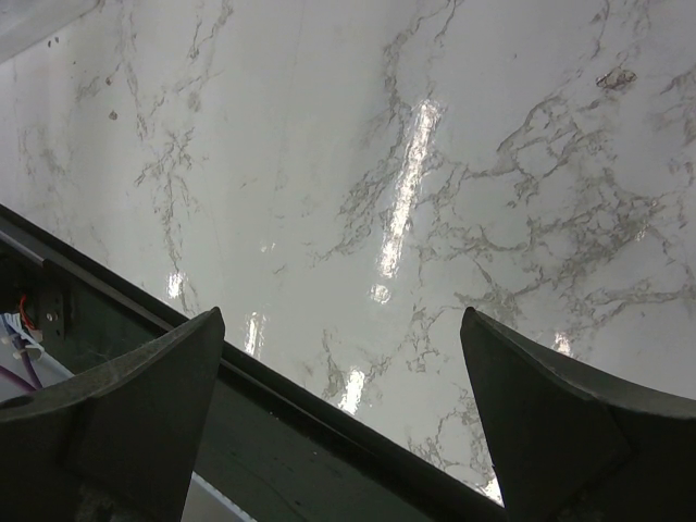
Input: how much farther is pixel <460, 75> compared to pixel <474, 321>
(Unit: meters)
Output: roughly 0.064m
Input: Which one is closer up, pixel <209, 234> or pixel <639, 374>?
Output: pixel <639, 374>
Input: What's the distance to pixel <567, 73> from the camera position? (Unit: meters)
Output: roughly 0.180m
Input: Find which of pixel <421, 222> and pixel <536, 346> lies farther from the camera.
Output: pixel <421, 222>
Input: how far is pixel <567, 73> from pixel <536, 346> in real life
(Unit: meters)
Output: roughly 0.133m
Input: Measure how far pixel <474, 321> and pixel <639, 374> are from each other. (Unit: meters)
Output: roughly 0.114m
